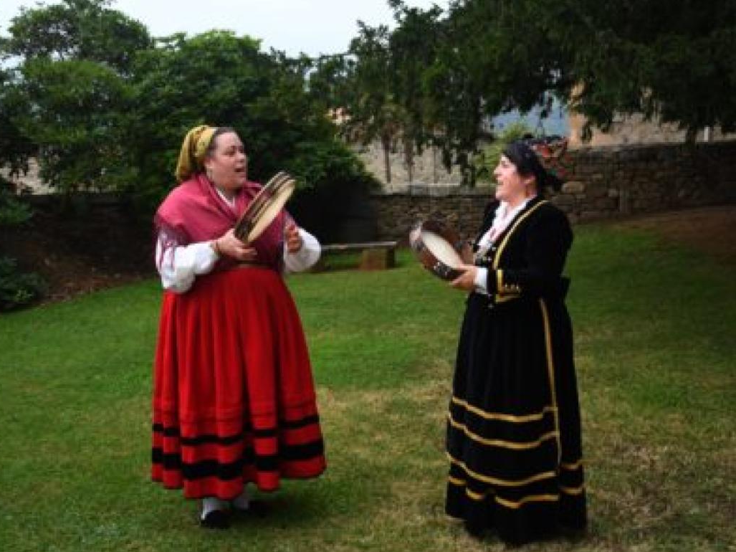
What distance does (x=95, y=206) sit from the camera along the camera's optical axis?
14.0m

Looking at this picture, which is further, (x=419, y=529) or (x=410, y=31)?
(x=410, y=31)

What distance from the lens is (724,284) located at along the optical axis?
10.0 meters

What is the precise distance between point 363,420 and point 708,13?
4.04 m

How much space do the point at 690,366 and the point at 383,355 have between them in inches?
97.4

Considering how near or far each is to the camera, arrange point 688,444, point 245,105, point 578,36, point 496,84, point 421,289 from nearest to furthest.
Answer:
point 688,444 < point 578,36 < point 496,84 < point 421,289 < point 245,105

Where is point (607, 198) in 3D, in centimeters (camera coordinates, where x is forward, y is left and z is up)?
(1579, -419, 136)

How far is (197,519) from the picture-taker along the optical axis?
4.51 m

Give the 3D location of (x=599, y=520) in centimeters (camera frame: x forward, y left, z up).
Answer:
(422, -108, -115)

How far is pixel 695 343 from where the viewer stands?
300 inches

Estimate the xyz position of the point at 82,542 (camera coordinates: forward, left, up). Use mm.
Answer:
(4302, 1349, -1259)

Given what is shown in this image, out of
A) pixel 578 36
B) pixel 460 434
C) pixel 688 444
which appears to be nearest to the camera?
pixel 460 434

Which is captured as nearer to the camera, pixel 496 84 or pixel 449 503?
pixel 449 503

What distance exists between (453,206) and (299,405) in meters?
12.0

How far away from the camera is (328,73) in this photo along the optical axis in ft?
30.5

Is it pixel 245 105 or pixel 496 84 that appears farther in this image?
pixel 245 105

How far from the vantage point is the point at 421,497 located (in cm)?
462

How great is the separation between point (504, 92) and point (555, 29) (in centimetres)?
323

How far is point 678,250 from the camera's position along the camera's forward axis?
479 inches

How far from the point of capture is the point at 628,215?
1563 centimetres

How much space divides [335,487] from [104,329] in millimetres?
5581

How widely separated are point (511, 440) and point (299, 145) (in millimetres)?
11242

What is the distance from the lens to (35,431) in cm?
618
